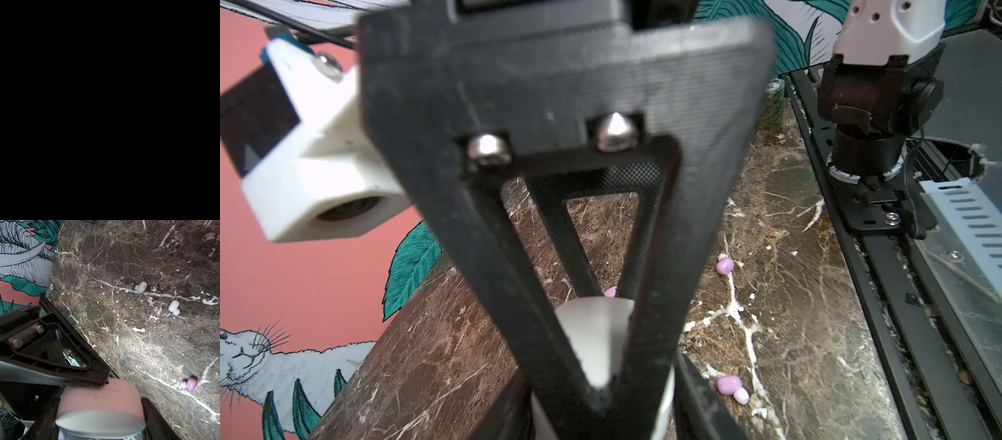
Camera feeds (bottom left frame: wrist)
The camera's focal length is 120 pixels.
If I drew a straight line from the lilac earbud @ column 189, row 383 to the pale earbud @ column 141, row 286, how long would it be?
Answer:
8.1 inches
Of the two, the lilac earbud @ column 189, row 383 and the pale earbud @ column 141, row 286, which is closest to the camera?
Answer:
The lilac earbud
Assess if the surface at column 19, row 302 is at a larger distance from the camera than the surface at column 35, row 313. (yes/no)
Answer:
Yes
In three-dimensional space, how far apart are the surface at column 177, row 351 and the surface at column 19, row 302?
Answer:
25.6 inches
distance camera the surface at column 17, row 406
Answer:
4.0 inches
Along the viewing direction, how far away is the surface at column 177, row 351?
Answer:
10.4 inches
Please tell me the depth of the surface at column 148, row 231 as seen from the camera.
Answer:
11.3 inches
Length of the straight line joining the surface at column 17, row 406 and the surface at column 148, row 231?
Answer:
14.4 inches
